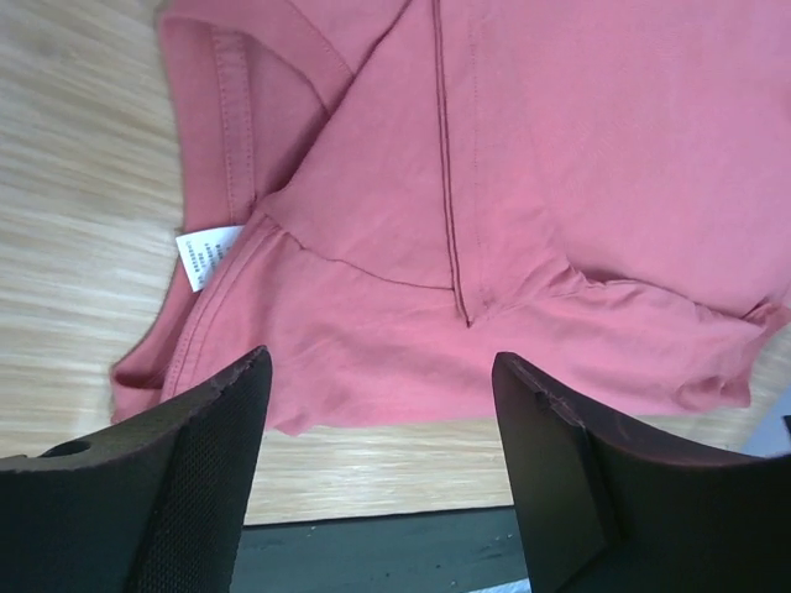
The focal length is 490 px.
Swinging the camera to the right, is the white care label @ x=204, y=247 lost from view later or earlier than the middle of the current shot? earlier
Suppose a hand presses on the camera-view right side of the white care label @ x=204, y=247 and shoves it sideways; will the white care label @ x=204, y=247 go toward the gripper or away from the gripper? away from the gripper
